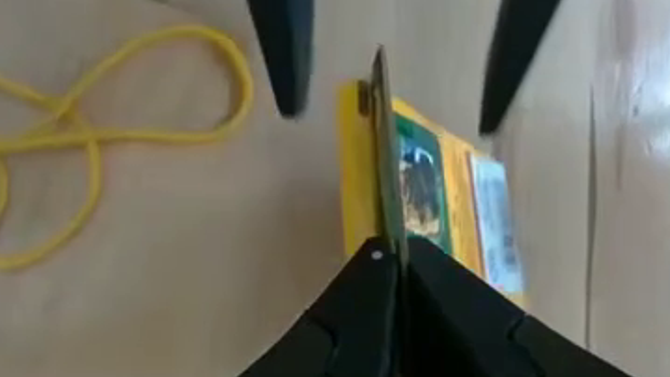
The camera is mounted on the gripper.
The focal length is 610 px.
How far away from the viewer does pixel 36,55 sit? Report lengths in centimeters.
Approximately 16.7 cm.

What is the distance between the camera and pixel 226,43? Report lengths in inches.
Approximately 7.3 in.

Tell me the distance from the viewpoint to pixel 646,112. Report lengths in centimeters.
Approximately 24.6 cm.

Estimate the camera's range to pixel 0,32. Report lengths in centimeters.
Approximately 16.5 cm.

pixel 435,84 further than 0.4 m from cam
No.

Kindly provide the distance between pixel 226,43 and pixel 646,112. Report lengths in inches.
Approximately 6.8 in.

